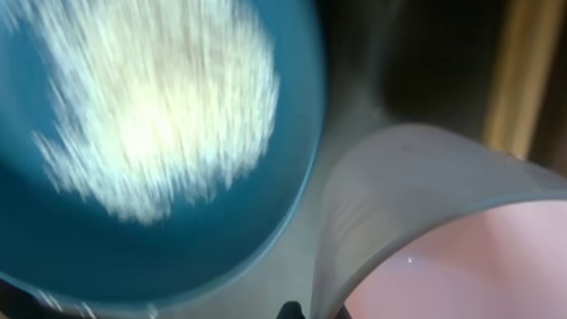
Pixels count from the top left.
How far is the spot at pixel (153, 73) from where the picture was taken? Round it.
around 22 centimetres
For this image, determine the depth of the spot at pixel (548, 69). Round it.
around 19 centimetres
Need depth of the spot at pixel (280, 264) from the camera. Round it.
around 24 centimetres
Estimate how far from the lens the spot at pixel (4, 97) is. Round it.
around 24 centimetres
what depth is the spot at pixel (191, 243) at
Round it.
around 24 centimetres
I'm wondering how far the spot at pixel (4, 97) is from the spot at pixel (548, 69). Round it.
around 27 centimetres
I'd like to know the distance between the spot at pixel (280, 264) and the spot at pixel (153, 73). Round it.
around 12 centimetres
